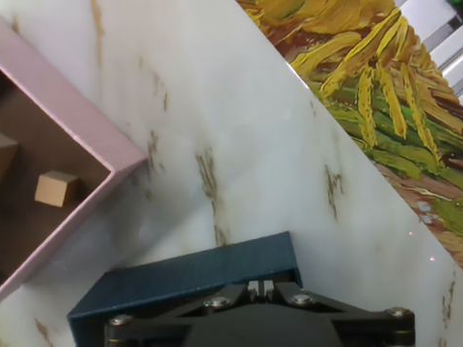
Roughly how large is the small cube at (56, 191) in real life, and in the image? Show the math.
Real size ≈ 2.3 cm
Edge pixels: (53, 204), (61, 172)
Size in the image = sqrt((61 - 53)^2 + (204 - 172)^2) = 33 px
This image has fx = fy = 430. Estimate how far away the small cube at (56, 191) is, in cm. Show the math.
Distance = focal length * real size / size in the image = 430 * 2.3 / 33 = 30.0 cm
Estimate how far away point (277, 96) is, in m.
0.320
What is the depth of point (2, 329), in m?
0.343
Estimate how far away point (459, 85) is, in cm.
32.4
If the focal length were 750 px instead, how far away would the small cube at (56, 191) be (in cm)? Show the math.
Distance = focal length * real size / size in the image = 750 * 2.3 / 33 = 52.3 cm
